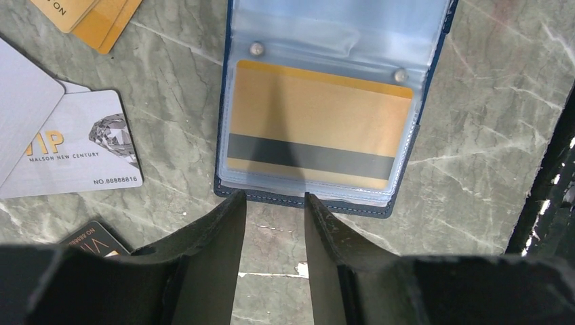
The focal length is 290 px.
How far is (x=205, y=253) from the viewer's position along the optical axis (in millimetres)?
75

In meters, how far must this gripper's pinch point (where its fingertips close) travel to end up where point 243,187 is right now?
0.021

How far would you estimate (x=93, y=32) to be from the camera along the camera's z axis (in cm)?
13.6

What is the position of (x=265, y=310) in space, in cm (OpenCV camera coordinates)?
(-1.5, 10.2, 20.3)

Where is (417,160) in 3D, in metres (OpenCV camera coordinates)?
(0.074, -0.002, 0.165)

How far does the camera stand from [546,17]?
0.140 metres

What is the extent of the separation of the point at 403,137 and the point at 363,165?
24mm

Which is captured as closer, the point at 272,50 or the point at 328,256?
the point at 328,256

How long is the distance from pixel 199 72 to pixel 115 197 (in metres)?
0.090

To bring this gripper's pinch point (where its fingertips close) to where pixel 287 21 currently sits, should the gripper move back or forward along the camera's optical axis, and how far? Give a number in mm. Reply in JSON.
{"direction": "back", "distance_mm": 20}

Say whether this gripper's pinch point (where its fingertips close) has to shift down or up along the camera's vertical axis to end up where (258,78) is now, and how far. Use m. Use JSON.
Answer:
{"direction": "up", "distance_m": 0.058}

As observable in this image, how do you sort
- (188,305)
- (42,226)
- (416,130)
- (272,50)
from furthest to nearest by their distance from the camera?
(42,226)
(416,130)
(272,50)
(188,305)

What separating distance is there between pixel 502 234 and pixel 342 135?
0.425 ft

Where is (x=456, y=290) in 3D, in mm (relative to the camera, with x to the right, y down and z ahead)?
(18, 14, 31)

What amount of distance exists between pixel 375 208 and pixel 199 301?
0.122m

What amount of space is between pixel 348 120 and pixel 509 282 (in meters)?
0.118

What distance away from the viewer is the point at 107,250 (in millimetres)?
179

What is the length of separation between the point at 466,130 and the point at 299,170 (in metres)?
0.094

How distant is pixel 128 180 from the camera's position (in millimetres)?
164

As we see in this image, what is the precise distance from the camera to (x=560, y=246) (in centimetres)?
18.6

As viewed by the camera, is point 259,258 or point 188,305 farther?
point 259,258

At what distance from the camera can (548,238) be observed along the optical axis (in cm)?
18.4

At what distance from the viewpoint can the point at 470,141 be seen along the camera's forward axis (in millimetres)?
162

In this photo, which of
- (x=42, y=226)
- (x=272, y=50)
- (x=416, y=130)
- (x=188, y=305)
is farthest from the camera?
(x=42, y=226)

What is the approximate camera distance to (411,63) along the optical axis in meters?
0.138

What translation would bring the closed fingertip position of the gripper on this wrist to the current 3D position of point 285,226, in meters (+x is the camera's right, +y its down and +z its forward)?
(0.005, 0.021, 0.030)
